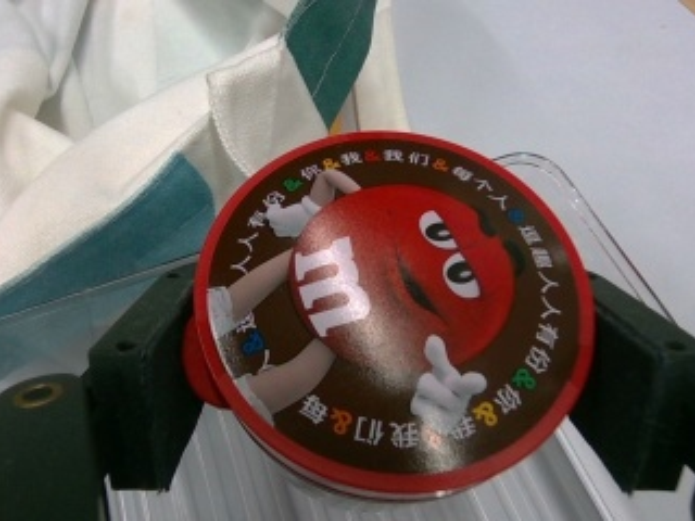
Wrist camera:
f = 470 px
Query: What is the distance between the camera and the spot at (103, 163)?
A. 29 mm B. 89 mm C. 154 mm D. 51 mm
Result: C
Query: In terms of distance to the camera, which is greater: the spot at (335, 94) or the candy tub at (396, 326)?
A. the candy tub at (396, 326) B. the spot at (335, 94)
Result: B
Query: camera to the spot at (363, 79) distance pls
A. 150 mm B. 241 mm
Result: B
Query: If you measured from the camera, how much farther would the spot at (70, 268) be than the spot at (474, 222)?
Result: 31 mm
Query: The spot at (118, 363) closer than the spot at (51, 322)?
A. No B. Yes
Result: B
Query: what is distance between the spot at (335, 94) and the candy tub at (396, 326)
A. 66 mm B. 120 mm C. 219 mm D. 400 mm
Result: B
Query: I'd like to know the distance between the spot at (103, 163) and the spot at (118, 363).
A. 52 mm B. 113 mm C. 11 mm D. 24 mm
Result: B
